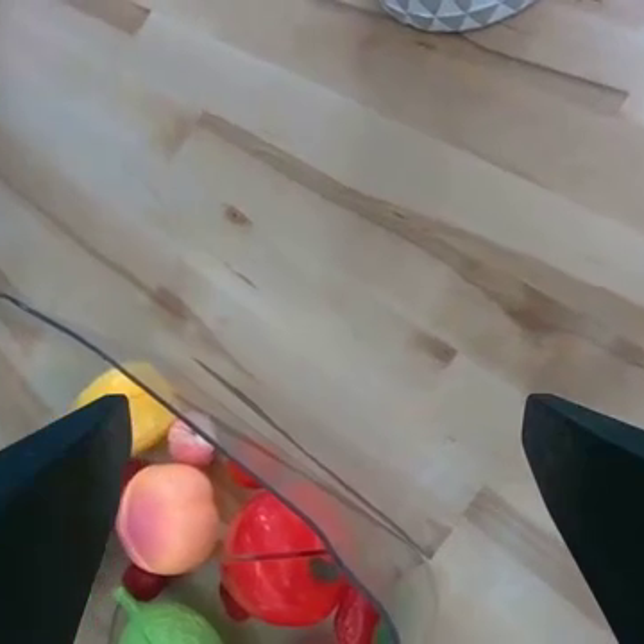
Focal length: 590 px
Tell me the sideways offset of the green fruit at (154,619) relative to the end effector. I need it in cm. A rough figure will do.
7cm to the left or so.
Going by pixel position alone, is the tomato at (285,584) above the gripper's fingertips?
No.
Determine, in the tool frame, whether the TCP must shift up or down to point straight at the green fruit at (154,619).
For pointing at the green fruit at (154,619), the required vertical shift in the gripper's frame is down.
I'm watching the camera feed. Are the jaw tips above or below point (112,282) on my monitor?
The jaw tips appear below point (112,282) in the photo.
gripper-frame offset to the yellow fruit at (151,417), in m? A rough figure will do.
Go 0.08m to the left, 0.10m down and 0.17m forward.
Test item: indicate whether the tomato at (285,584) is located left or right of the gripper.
From what I can see, left.
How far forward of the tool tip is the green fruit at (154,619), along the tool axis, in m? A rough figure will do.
About 0.11m along the axis.
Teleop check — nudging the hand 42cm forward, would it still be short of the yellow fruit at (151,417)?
No.
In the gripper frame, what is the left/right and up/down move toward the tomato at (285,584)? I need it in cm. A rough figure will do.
To center the tomato at (285,584) on the tool axis, the gripper moves 1cm to the left and 13cm down.
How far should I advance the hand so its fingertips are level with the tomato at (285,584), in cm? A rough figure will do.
Something like 9cm.
